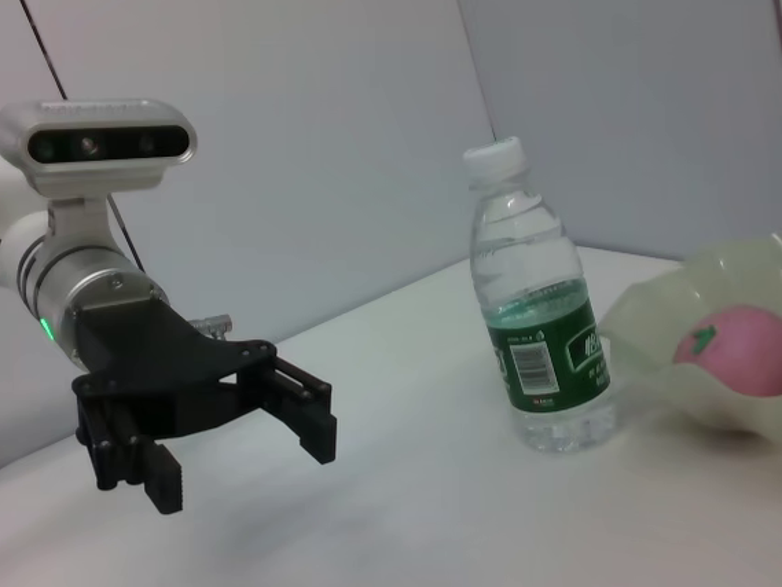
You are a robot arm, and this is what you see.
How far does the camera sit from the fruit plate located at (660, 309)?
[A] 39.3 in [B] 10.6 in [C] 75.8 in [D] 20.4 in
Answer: [D]
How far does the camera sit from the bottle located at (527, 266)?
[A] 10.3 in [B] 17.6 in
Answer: [B]
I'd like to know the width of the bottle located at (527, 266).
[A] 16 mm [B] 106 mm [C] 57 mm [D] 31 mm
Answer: [C]
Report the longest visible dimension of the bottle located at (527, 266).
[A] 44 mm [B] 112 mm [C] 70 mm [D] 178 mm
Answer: [D]
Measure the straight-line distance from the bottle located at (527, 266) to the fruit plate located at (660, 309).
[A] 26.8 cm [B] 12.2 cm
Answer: [B]
